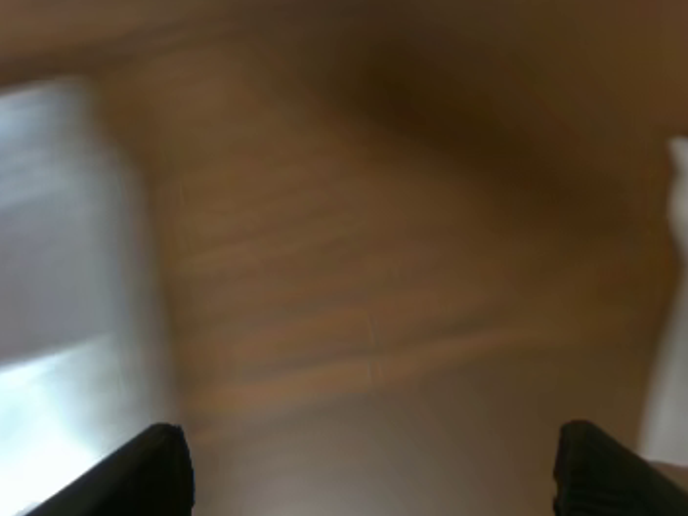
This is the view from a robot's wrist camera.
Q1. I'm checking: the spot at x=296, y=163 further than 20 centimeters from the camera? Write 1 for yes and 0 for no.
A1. 1

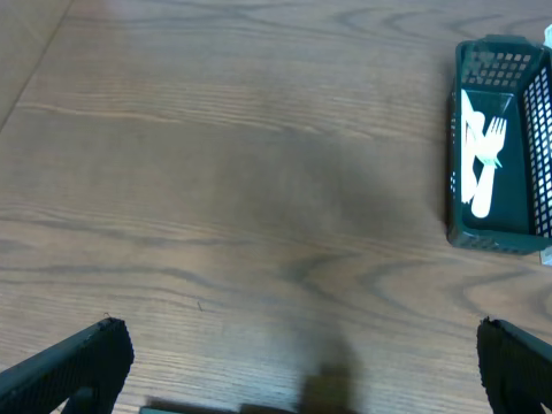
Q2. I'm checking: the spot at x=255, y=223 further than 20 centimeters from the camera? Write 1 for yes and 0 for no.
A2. 1

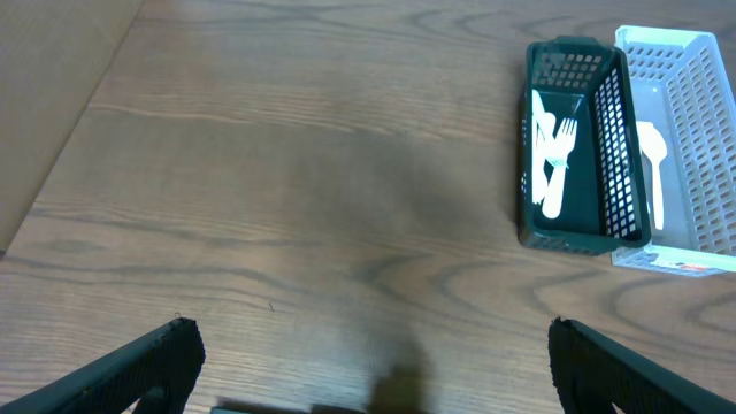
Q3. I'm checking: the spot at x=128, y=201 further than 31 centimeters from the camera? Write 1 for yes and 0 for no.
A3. 1

